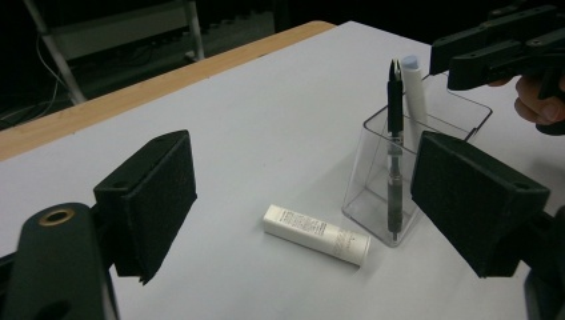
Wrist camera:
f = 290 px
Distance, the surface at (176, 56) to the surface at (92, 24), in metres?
It's about 0.58 metres.
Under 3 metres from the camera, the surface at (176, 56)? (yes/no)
yes
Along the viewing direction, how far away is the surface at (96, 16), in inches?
Approximately 60 inches.
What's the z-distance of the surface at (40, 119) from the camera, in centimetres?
Close to 40 centimetres.
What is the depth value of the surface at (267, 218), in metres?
The depth is 0.25 metres.
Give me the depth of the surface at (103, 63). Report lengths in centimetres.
Maybe 190 centimetres.
